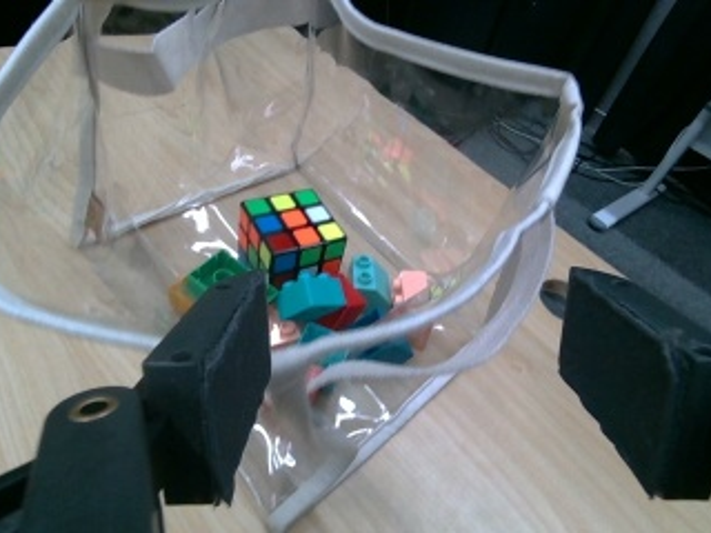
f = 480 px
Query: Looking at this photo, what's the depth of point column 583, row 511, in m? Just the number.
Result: 0.291
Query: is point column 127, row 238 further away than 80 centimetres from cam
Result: nope
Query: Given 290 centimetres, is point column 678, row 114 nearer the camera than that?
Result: yep
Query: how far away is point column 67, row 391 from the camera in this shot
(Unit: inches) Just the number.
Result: 11.1
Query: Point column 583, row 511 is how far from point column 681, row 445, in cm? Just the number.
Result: 27.3
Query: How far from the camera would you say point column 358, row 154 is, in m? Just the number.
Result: 0.497
